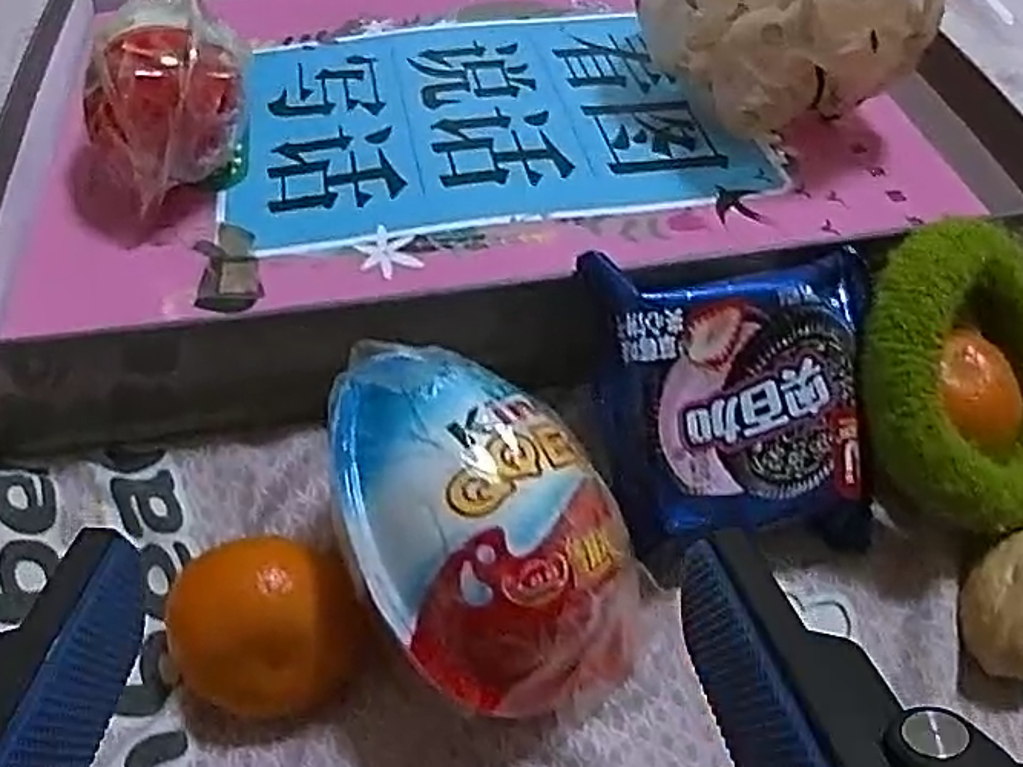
Prompt: For a loop over y counting down from height-1 in top-left-origin pixel coordinates, which is reached first, the toy egg at (483, 534) or the green scrunchie?
Response: the toy egg

Prompt: Answer false or true: the toy egg at (483, 534) is to the right of the green scrunchie.
Response: false

Prompt: If the picture were rotated 270 degrees clockwise, would the green scrunchie appear above or below the toy egg at (483, 534)?
Response: above

